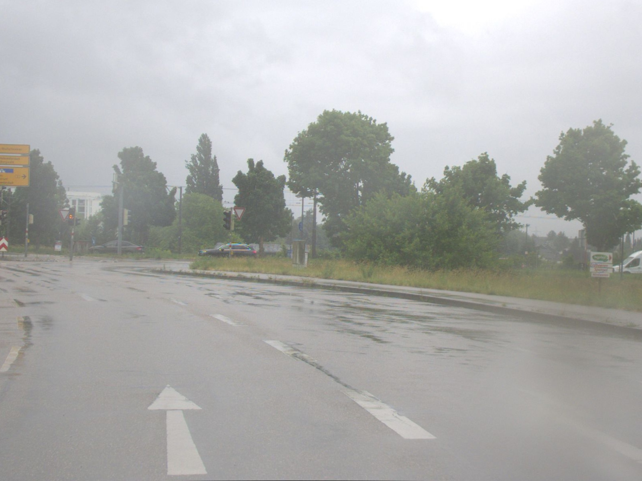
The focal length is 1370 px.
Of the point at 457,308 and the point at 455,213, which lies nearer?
the point at 457,308

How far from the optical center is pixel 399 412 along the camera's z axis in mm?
12385

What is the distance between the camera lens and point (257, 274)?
189 feet

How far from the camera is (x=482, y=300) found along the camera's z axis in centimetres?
3525

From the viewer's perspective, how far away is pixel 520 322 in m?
28.4

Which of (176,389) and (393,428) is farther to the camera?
(176,389)

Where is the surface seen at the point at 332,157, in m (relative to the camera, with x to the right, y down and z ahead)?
(0.68, -4.77, 79.72)

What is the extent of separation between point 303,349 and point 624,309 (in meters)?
11.7

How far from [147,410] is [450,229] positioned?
60.0m

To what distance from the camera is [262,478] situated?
8984 millimetres

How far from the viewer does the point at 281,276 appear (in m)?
54.7

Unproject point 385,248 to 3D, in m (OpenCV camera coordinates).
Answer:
(3.42, 0.43, 72.70)

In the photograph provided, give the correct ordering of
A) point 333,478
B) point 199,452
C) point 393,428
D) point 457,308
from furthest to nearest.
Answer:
point 457,308
point 393,428
point 199,452
point 333,478

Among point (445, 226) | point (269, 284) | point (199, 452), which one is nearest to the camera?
point (199, 452)

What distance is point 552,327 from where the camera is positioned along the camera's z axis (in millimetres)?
27019

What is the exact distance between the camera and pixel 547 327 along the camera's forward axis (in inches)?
1071

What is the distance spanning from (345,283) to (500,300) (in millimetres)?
13158

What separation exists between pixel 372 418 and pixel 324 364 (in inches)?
197

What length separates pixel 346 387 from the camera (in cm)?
1434

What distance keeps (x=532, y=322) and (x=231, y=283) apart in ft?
86.6

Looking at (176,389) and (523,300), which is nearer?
(176,389)

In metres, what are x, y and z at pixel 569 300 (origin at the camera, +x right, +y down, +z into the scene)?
(5.85, 1.41, 32.54)

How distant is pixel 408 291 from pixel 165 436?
102 feet
